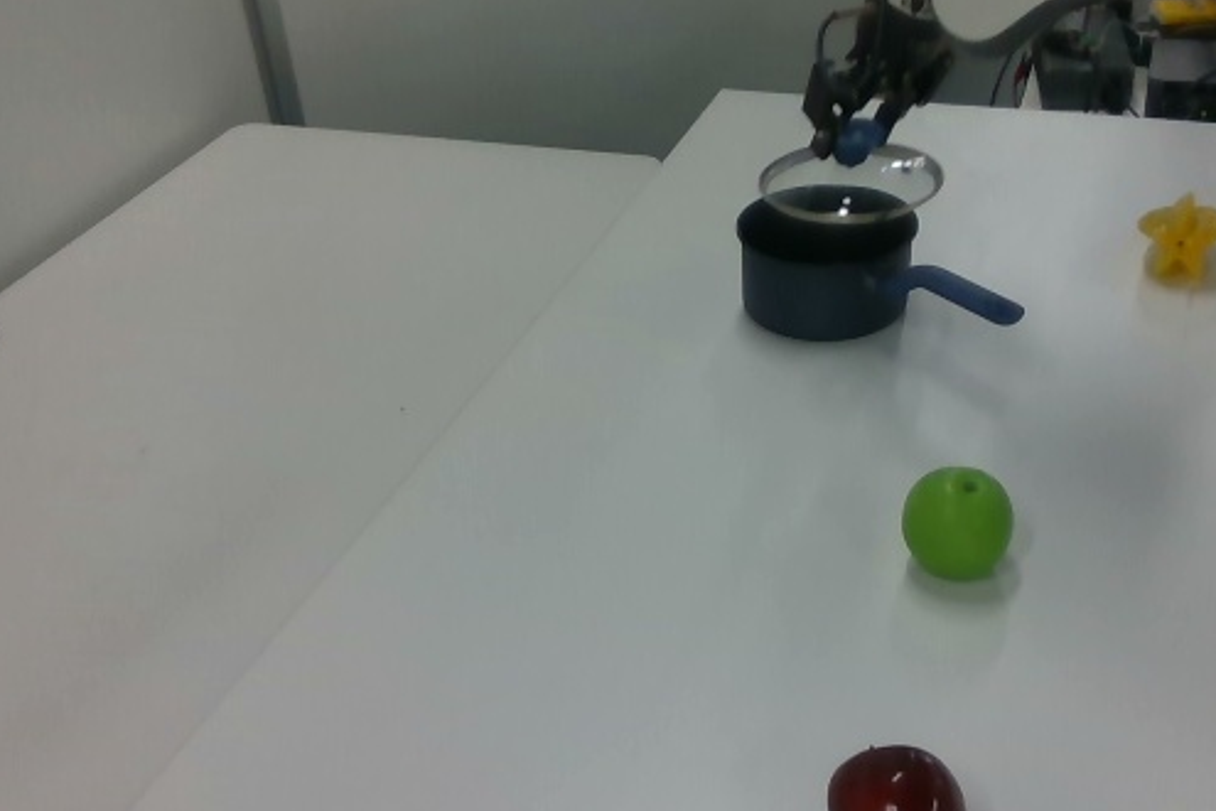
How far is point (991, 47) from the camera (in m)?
1.087
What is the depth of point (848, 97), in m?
1.314
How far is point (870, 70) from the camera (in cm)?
128.1
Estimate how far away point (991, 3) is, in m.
1.057
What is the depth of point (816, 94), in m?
1.294
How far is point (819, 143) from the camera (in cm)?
134.6
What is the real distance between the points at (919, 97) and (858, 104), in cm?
8.2
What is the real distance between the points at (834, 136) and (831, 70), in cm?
7.7
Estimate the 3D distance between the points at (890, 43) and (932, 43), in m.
0.035
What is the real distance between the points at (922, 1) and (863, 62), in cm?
8.7
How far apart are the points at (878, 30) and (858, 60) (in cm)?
3.7
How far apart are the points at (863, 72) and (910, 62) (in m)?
0.042
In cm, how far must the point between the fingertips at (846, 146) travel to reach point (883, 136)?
3.5
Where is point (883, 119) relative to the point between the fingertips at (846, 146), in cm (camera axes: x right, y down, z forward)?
3.3, -2.3, -0.7
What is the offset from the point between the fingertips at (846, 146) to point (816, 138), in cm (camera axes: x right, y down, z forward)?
-3.1, 0.1, -3.4
